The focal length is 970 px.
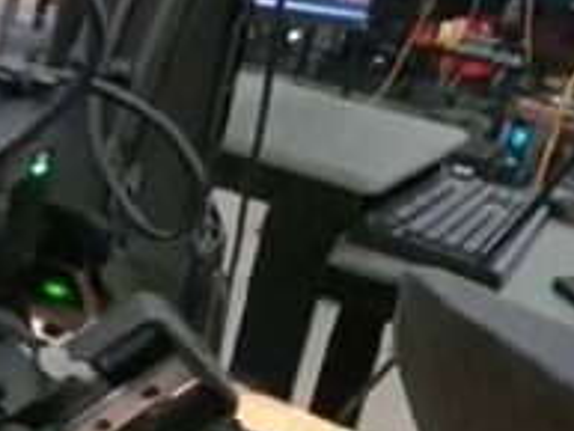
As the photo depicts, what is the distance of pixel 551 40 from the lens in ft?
15.810

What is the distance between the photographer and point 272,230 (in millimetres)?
1055

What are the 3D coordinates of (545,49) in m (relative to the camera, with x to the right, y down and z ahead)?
(1.168, -0.787, 4.821)

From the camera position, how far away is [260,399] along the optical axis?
2.687 feet

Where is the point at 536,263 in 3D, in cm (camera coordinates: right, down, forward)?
(28.4, 5.3, 123.4)

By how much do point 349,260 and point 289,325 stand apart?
0.098 m

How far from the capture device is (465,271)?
1.038 metres

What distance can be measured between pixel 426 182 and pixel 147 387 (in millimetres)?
1057

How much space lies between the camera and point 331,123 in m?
1.343

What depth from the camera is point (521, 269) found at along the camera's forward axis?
1.185 m

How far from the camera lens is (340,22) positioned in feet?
5.285

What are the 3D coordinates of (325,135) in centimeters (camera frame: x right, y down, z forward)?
(4.2, -10.0, 122.4)

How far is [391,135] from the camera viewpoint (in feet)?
4.479

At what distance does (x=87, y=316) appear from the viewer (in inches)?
16.73
